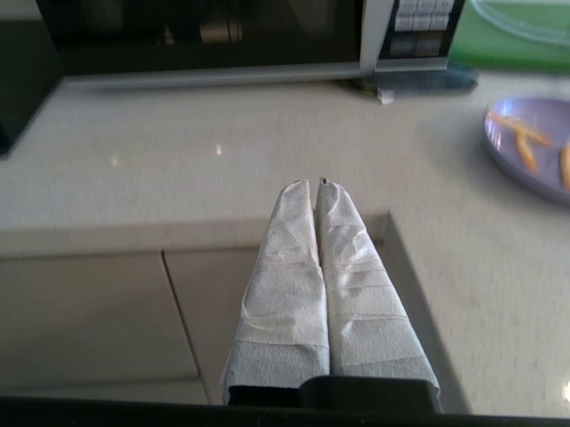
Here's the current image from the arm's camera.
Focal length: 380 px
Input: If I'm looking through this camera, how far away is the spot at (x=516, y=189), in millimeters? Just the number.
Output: 383
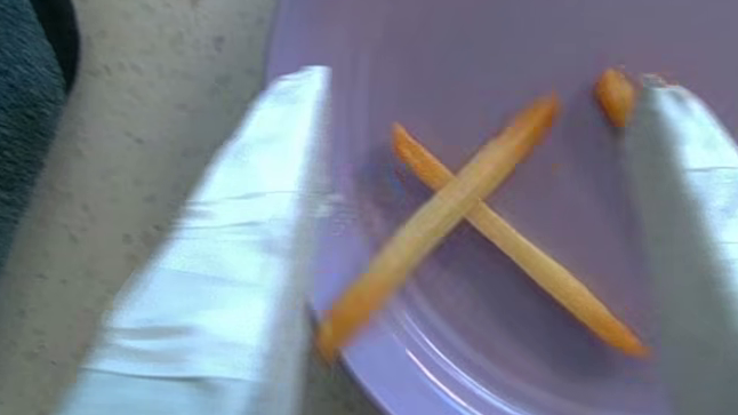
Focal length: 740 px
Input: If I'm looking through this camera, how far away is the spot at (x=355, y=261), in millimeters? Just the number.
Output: 194
